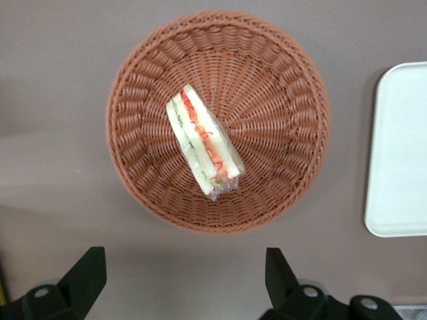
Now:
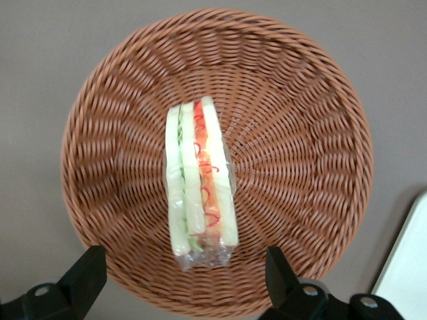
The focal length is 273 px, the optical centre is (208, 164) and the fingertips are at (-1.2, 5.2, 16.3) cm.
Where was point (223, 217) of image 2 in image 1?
[224, 161]
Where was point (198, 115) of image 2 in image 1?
[186, 100]
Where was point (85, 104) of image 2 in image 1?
[114, 112]
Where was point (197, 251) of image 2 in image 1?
[217, 187]
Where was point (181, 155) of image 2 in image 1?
[186, 134]
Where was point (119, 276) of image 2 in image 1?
[169, 218]
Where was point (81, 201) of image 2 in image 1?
[131, 175]
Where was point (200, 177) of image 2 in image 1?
[203, 142]
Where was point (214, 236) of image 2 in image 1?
[223, 174]
